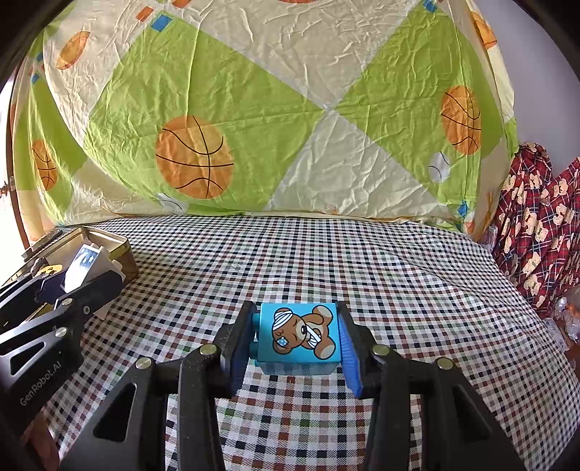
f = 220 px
Which one is closer to the lens, the surface at <330, 216> or the surface at <375, 141>, in this image?
the surface at <375, 141>
distance camera the surface at <319, 59>
Round it.
approx. 27 cm
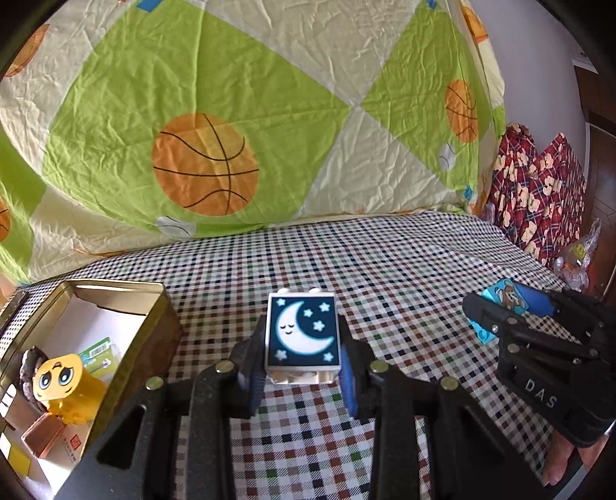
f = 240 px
Which one is closer to the lens, the surface at <174, 331> or the surface at <285, 334>, in this image?
the surface at <285, 334>
distance camera the surface at <101, 216>
Round it.
approx. 28 cm
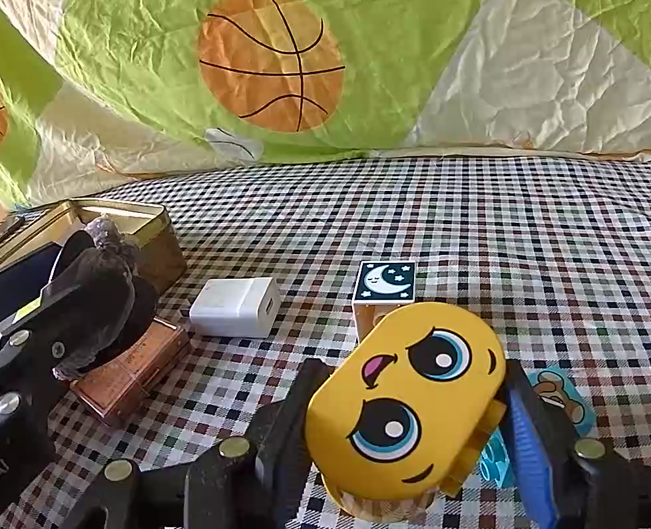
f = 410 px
Which one is closer to the lens, the surface at <507, 127> or the surface at <323, 404>, in this image?
the surface at <323, 404>
distance camera the surface at <118, 454>
Round it.
approx. 18 cm
